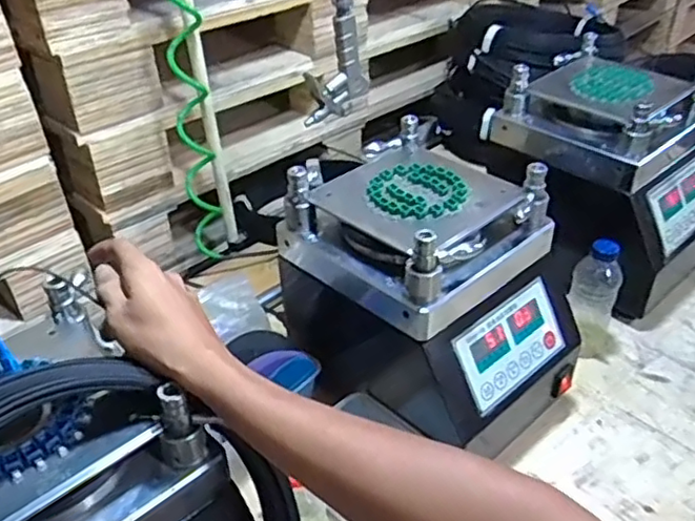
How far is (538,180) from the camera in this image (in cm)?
69.4

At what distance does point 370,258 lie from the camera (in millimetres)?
678

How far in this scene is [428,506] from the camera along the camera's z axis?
0.353 metres

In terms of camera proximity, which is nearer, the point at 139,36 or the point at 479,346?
the point at 479,346

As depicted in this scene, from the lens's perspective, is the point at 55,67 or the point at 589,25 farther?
the point at 589,25

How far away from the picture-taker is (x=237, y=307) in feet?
2.641

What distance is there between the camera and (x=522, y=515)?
335 millimetres

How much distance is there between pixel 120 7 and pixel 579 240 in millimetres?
731

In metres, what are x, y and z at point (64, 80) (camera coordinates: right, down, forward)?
(-0.387, -0.244, 0.932)

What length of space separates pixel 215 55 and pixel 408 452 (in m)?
1.014

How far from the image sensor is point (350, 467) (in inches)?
14.80

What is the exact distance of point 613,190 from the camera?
0.879 m

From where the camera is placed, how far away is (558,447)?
768 millimetres

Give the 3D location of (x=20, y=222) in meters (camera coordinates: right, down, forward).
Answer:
(-0.462, -0.053, 0.947)

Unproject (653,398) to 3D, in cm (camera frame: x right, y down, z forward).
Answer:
(39.2, 17.8, 83.8)

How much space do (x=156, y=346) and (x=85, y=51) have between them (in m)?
0.638

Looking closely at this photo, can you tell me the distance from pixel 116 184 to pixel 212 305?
0.329 meters

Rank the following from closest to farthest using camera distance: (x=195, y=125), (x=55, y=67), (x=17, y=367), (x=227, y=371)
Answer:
(x=227, y=371) < (x=17, y=367) < (x=55, y=67) < (x=195, y=125)

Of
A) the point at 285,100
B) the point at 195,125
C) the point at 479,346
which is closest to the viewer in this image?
the point at 479,346

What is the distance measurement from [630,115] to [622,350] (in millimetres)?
314

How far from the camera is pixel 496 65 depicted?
1272 mm

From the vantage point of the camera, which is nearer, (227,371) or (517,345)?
(227,371)

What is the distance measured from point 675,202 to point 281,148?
683mm
